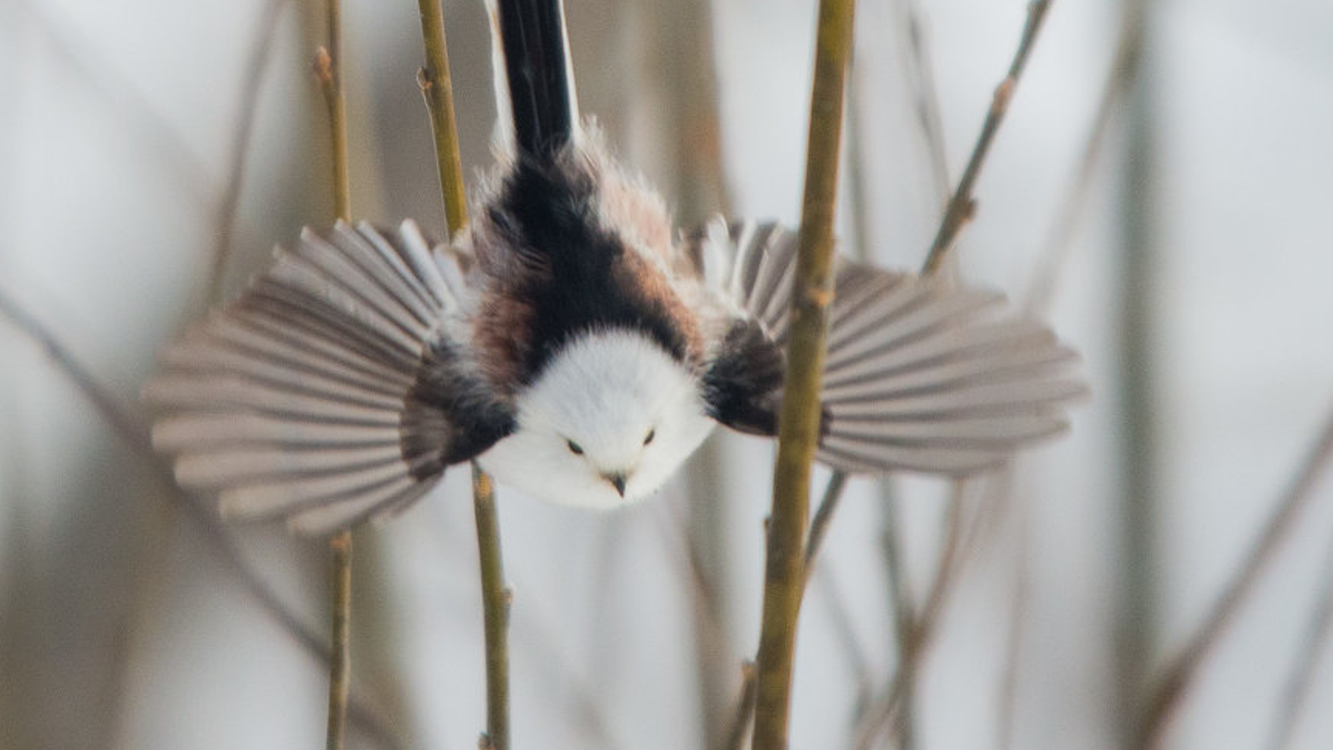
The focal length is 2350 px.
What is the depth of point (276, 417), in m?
0.383
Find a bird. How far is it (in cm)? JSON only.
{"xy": [566, 289], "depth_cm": 38.8}
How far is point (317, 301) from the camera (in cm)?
38.4
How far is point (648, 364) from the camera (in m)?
0.374
